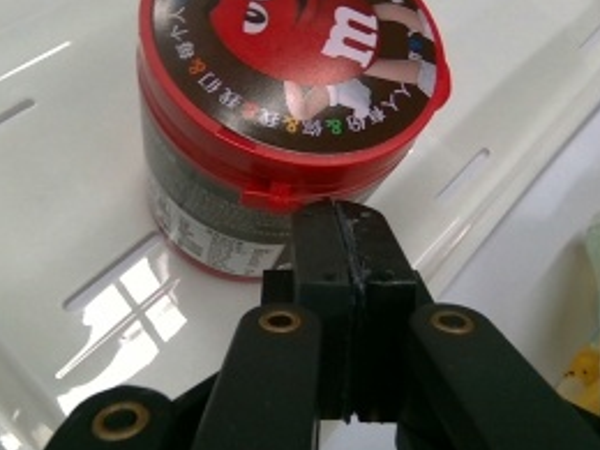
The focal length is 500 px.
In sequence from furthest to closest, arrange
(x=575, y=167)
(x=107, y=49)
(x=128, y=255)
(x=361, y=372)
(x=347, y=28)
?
1. (x=575, y=167)
2. (x=107, y=49)
3. (x=128, y=255)
4. (x=347, y=28)
5. (x=361, y=372)

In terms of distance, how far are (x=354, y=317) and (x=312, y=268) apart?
0.010 meters

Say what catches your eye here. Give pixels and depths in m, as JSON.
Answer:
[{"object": "jar", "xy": [291, 86], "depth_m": 0.102}]

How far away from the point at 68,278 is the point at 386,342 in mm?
107

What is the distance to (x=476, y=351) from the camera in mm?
67

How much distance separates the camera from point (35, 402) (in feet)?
0.436

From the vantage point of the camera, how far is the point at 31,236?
0.149 meters

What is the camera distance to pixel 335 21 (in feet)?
0.335

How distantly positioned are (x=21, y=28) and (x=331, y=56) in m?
0.132

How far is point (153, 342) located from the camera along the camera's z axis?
0.475ft

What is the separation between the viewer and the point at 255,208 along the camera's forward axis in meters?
0.098

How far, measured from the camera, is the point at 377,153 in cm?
10.1

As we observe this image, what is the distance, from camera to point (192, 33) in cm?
10.2

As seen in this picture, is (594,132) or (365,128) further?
(594,132)

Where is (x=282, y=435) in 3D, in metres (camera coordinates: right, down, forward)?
(-0.002, 0.022, 0.053)

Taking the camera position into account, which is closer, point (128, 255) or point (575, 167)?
point (128, 255)

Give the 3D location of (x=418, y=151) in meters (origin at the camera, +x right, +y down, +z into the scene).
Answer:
(0.045, -0.028, 0.192)
